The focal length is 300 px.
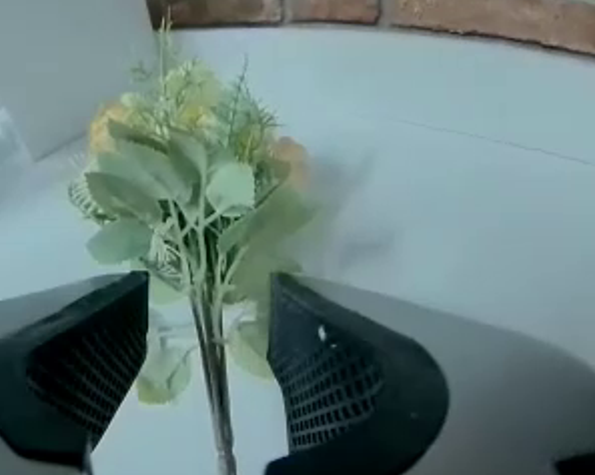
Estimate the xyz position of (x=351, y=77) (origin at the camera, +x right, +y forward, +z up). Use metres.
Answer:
(0.060, 0.274, 0.148)

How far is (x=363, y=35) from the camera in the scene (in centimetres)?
24.6

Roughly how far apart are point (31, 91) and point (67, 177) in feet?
0.353

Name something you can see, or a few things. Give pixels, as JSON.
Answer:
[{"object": "flowers", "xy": [183, 159]}]

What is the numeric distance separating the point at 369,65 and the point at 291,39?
8.3cm

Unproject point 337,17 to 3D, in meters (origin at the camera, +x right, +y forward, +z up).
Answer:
(0.061, 0.293, 0.239)

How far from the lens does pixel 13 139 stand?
0.911 feet

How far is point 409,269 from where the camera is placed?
7.43 inches

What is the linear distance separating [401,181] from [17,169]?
15.16 inches

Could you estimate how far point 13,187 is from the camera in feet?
0.729

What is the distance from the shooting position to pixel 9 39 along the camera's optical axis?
15.8 centimetres

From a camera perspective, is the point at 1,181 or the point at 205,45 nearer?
the point at 1,181

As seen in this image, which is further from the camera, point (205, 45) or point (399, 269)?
point (205, 45)

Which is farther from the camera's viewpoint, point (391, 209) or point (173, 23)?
point (173, 23)

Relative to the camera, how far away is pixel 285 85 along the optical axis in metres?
0.302

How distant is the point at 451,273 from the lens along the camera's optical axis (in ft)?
0.608

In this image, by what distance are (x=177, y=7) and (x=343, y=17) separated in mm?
268

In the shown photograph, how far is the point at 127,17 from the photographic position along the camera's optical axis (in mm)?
264
